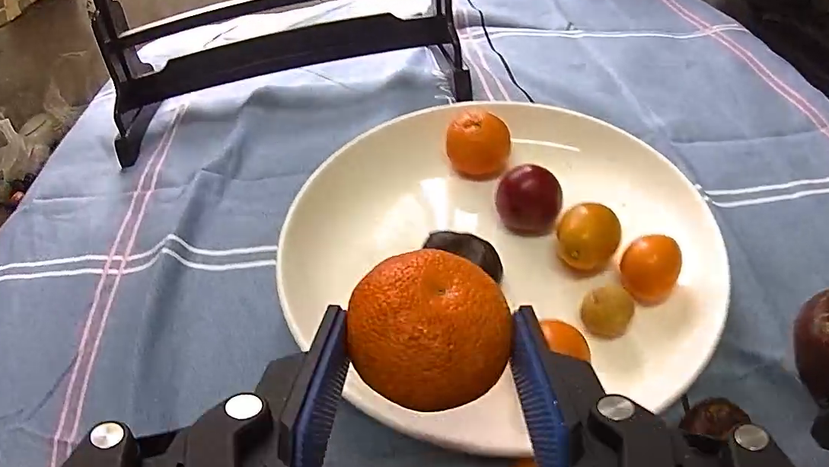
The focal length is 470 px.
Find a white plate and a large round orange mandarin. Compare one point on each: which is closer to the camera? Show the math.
White plate: at (373, 202), depth ≈ 30.8 cm
Large round orange mandarin: at (428, 319), depth ≈ 10.4 cm
Comparison: 10.4 < 30.8
Answer: large round orange mandarin
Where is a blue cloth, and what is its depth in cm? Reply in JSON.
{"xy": [123, 299], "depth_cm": 26.4}
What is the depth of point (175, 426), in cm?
19.8
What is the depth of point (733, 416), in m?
0.167
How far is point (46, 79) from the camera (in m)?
0.970
